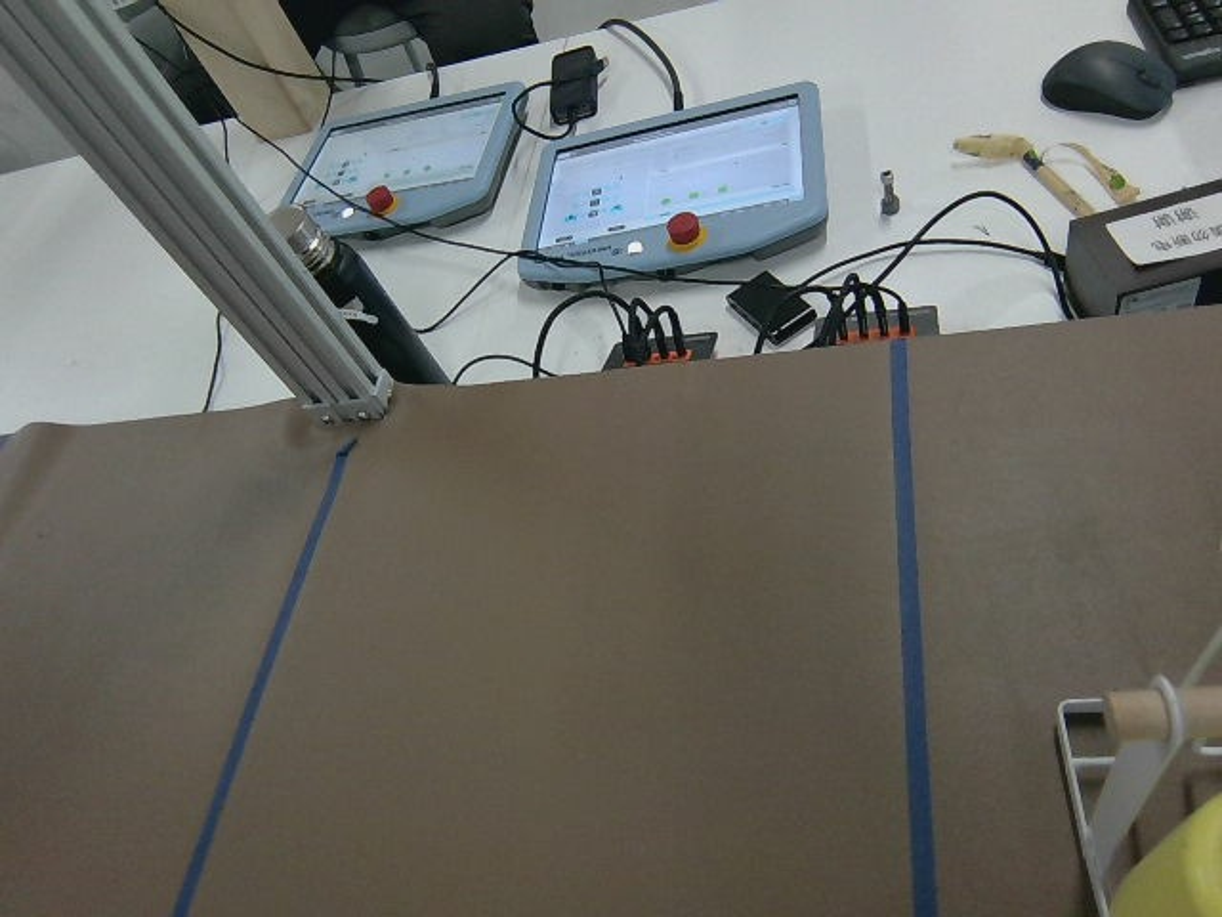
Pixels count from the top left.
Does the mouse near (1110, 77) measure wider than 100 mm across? no
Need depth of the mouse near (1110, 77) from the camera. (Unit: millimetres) 756 mm
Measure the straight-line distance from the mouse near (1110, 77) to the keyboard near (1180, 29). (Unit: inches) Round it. 4 in
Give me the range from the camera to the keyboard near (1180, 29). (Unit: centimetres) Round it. 78 cm
